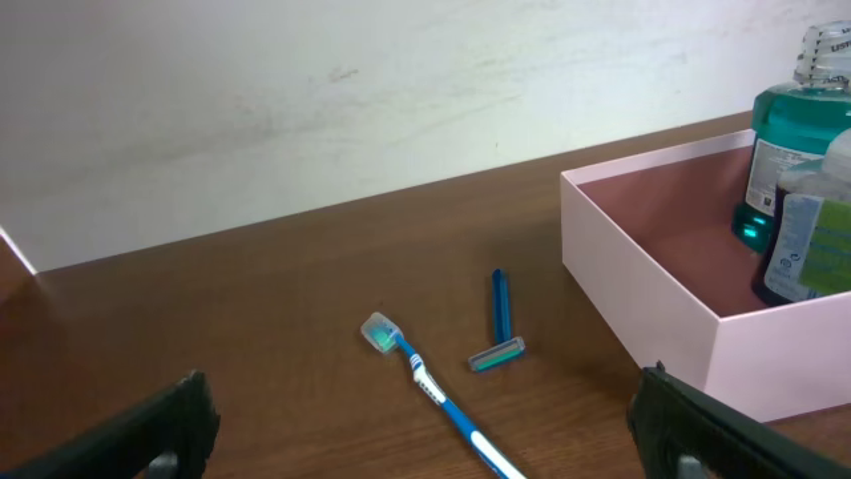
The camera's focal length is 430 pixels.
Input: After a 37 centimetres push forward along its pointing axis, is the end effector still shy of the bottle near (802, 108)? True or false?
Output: false
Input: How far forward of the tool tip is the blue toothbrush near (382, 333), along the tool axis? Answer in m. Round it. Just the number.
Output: 0.21
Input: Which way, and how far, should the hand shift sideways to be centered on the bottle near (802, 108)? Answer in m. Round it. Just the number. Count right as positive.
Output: +0.26
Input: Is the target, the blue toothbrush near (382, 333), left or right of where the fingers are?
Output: left
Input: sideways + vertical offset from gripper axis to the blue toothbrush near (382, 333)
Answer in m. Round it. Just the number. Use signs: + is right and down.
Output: [-0.04, +0.15]
